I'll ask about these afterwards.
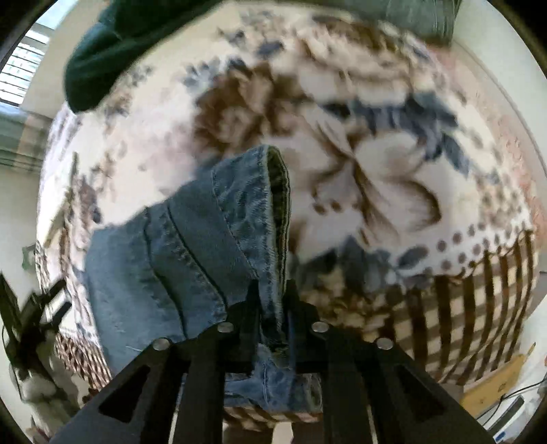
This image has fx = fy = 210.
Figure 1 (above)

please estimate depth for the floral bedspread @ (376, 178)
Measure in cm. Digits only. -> 16
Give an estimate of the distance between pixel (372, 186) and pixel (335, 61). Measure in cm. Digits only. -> 16
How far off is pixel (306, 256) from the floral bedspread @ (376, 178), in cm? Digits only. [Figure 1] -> 9
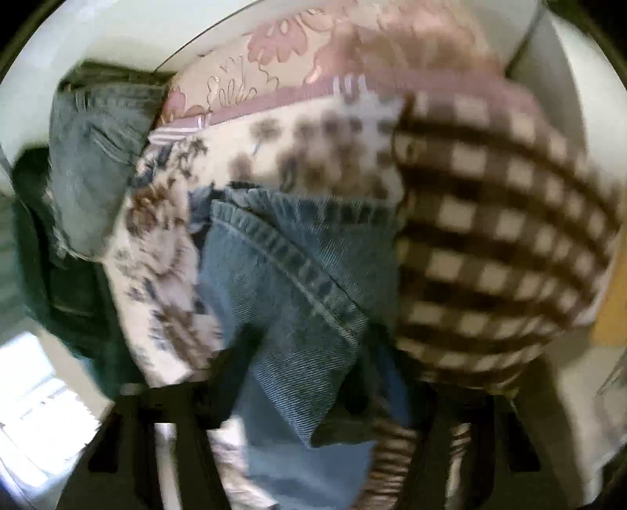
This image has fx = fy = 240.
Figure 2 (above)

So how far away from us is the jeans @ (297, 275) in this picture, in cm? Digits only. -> 12
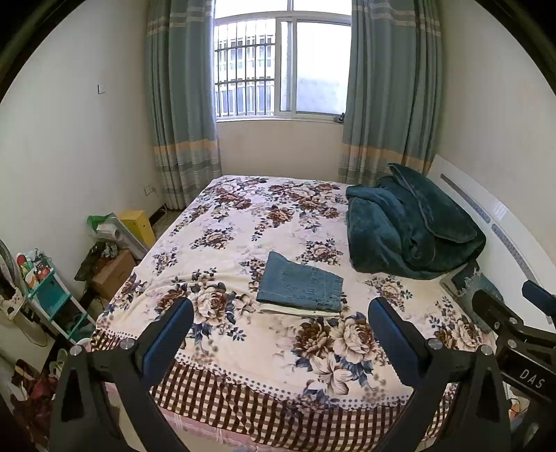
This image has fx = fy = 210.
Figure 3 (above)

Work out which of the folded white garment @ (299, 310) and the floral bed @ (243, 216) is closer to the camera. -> folded white garment
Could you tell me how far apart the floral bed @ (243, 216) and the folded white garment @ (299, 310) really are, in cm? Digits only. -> 82
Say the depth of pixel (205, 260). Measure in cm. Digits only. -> 109
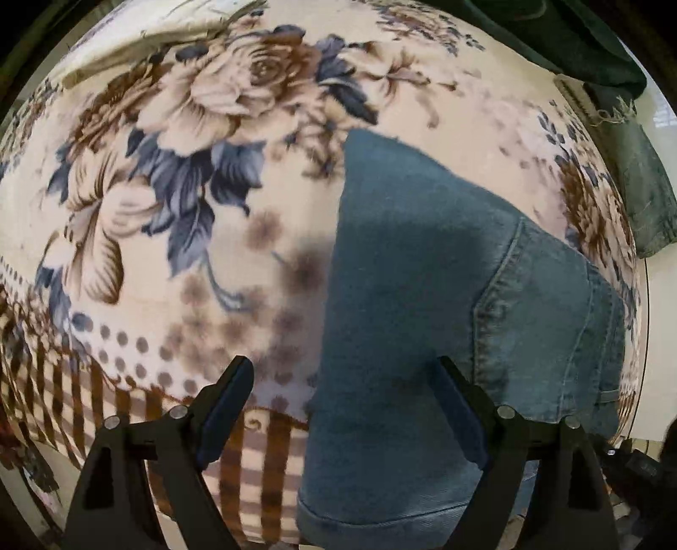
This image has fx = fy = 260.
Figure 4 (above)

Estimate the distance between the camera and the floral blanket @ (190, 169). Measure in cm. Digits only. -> 13
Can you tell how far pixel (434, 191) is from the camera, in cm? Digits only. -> 15
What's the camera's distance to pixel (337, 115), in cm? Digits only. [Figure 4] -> 14
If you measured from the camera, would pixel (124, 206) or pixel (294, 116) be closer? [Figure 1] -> pixel (294, 116)
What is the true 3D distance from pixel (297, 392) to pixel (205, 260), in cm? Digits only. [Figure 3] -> 79
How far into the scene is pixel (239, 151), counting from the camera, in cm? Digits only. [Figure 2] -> 18
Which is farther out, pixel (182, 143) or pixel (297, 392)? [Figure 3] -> pixel (182, 143)
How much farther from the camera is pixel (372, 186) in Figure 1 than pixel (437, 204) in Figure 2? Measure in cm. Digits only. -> 3
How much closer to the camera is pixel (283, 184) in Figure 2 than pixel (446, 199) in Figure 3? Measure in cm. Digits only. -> 89
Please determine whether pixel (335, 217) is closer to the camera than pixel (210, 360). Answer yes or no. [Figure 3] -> no
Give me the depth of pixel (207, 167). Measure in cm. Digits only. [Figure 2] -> 20
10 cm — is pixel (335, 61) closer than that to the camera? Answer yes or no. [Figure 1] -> no
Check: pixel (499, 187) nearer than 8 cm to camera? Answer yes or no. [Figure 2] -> no
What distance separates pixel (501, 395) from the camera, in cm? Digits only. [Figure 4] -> 14
